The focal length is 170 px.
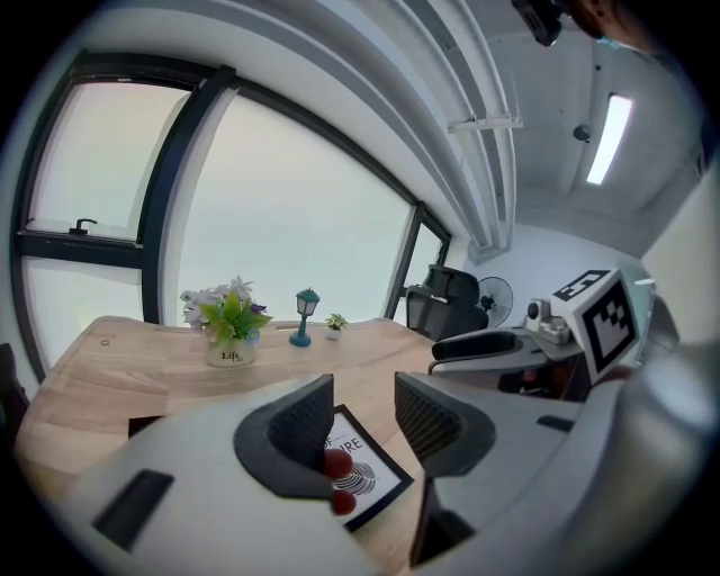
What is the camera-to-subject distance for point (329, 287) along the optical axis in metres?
1.103

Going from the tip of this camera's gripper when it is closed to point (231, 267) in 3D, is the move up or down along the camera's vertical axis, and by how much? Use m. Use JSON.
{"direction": "up", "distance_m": 0.156}

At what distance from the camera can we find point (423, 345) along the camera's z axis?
78.0cm

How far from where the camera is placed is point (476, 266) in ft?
8.271

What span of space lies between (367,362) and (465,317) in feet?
1.813

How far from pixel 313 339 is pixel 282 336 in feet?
0.350

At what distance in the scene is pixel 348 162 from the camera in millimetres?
932

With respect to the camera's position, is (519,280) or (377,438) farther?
(519,280)

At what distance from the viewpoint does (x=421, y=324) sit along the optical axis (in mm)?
976

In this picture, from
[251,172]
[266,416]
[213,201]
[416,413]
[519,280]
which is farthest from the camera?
[519,280]

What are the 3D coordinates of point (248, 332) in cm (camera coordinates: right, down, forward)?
(-22.6, 8.7, 29.2)

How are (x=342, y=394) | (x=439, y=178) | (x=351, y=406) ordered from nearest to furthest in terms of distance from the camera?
(x=351, y=406) < (x=342, y=394) < (x=439, y=178)

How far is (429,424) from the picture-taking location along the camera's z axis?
0.059m

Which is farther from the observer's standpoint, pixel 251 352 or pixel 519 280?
pixel 519 280

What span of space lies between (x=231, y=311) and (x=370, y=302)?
1177 mm

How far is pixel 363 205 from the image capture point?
43.65 inches

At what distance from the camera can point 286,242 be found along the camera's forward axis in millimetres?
840

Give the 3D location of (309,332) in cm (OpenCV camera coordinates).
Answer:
(-20.1, 16.9, 62.2)

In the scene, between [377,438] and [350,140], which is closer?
[377,438]

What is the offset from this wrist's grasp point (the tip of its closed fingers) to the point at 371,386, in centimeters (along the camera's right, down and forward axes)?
(1.7, 20.8, 30.3)

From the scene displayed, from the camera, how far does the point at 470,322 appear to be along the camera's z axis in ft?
2.424

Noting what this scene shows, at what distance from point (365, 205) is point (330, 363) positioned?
1044 millimetres

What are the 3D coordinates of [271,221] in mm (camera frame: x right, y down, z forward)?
(-456, -341, 759)

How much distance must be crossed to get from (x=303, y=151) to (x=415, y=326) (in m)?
1.210

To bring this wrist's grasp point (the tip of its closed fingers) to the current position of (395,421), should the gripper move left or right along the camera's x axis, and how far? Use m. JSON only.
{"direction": "right", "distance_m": 0.064}

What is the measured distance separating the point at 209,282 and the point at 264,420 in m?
0.907

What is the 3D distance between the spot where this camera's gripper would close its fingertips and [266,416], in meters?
0.077
